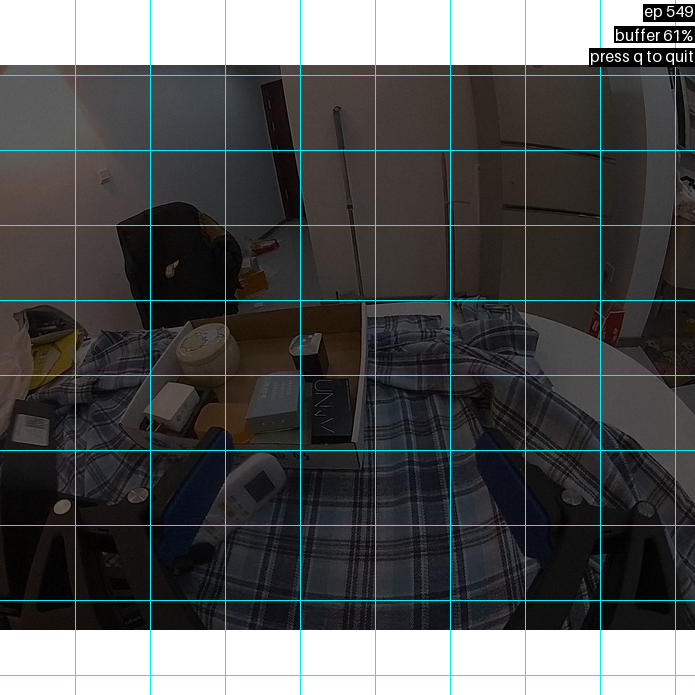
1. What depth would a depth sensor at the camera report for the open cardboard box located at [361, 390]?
24 cm, roughly.
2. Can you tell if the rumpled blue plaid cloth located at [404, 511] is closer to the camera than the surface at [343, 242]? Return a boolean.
true
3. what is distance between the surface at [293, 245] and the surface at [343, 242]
My estimate is 171 cm.
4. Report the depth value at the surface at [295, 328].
37 cm, roughly.
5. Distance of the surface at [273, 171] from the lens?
Roughly 377 cm from the viewpoint.
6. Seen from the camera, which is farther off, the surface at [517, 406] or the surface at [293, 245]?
The surface at [293, 245] lies farther out.
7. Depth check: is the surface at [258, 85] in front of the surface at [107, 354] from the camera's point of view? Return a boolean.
false
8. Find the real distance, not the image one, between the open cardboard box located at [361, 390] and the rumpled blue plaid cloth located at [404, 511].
The distance is about 10 cm.
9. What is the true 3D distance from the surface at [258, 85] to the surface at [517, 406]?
481 cm or so.
